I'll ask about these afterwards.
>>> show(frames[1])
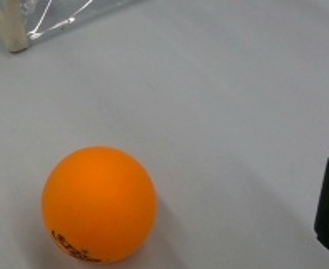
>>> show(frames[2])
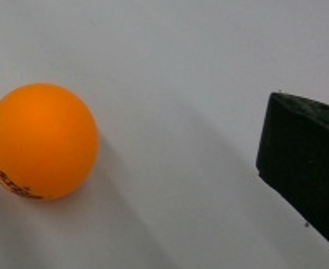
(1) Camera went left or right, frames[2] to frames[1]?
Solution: Left.
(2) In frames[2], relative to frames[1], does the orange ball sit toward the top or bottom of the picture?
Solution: Top.
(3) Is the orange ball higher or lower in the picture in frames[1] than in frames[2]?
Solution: Lower.
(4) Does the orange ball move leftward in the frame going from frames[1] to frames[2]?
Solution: Yes.
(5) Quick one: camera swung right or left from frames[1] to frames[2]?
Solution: Right.
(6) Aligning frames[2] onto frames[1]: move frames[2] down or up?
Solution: Down.
